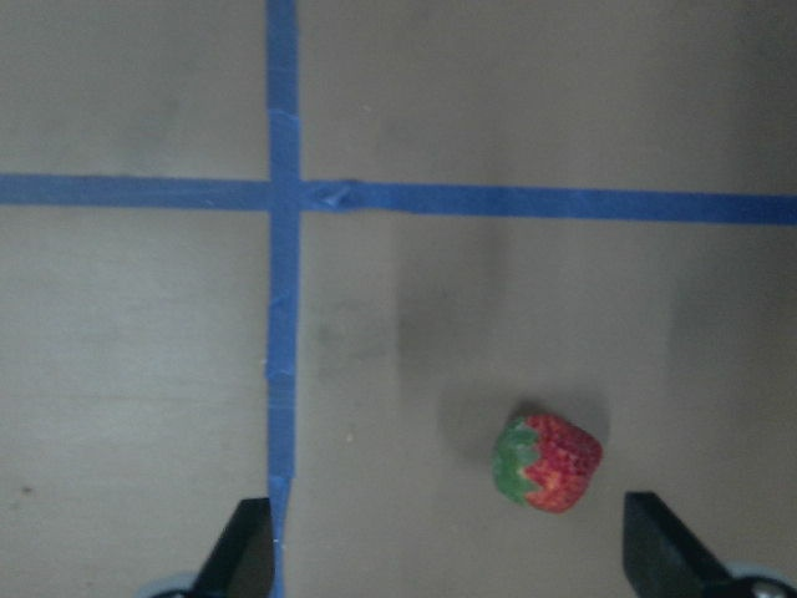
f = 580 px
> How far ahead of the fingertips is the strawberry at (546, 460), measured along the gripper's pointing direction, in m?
0.025 metres
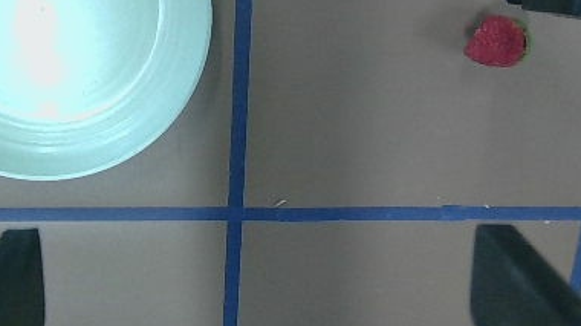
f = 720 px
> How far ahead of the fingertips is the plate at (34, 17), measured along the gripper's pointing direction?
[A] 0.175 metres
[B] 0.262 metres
B
